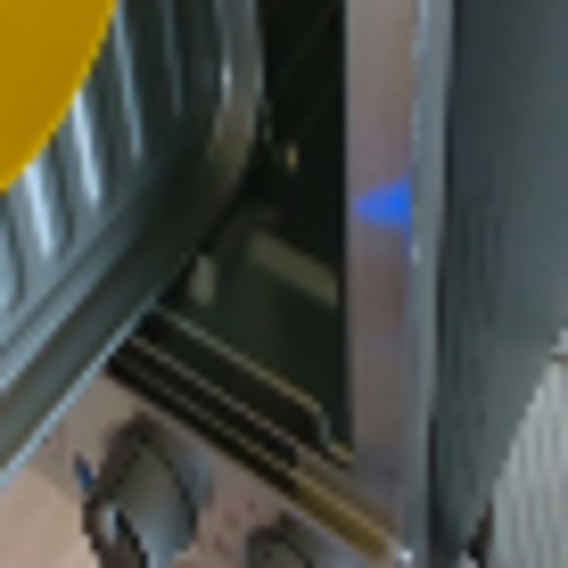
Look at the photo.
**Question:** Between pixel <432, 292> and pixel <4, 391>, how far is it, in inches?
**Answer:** 5.1in

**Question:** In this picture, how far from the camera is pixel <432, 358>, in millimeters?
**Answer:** 275mm

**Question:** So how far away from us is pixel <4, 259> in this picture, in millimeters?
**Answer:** 291mm

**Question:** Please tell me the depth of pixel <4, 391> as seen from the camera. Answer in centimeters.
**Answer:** 30.0cm

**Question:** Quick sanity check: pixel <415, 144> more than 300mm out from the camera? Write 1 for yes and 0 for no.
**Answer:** 0

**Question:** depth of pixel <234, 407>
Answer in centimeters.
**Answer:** 32.0cm

